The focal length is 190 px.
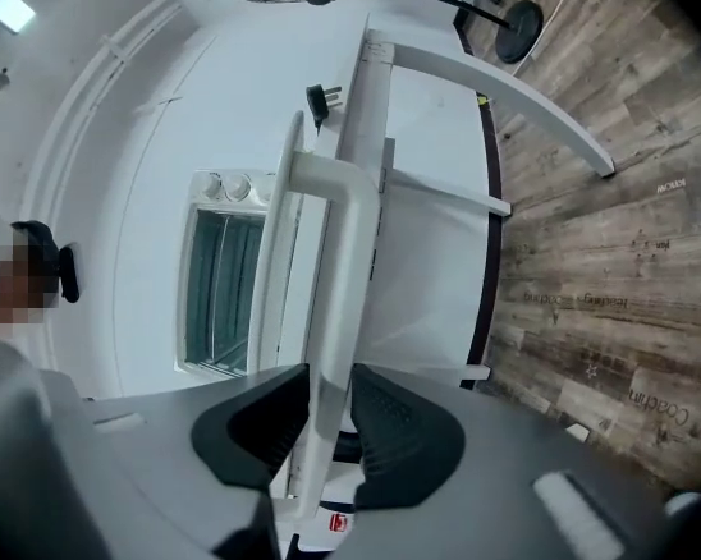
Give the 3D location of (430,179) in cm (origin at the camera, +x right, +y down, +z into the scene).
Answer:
(35.9, -43.9, 76.7)

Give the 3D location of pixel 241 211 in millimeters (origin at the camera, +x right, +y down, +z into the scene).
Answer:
(-190, -119, 295)

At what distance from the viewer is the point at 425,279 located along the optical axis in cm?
79.4

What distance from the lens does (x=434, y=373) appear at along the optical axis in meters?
0.78

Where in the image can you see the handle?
(339, 256)

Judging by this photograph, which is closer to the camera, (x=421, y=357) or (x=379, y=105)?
(x=379, y=105)

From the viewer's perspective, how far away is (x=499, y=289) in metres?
0.80

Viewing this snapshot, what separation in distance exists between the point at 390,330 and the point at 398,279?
214 millimetres

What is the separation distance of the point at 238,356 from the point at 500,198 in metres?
1.25

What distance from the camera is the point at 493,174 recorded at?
80.4 cm

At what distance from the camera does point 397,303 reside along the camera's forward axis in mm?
790

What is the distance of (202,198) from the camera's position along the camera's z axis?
28.5 centimetres

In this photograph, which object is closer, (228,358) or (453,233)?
(228,358)

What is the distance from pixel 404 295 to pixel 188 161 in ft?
4.40

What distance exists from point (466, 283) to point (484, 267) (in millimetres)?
123

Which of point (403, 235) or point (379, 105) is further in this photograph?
point (403, 235)

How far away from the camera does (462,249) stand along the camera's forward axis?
800 millimetres

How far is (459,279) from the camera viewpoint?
0.80m
